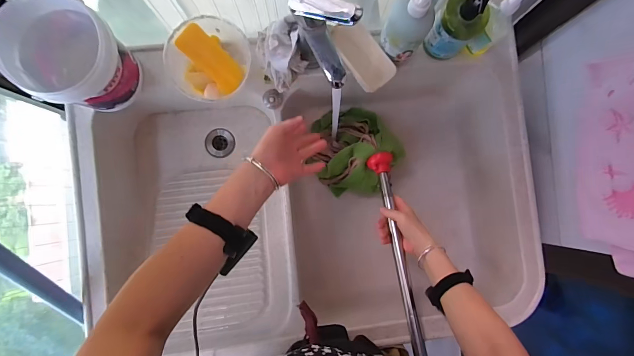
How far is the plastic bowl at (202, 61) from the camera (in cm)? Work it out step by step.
Edge pixels: (162, 57), (251, 57)
Real size ≈ 15.8 cm
Apparent size = 251 − 162 = 89 px
Focal length ≈ 330 px
Depth = focal length × real size / apparent size = 330 × 15.8 / 89 = 58.6 cm
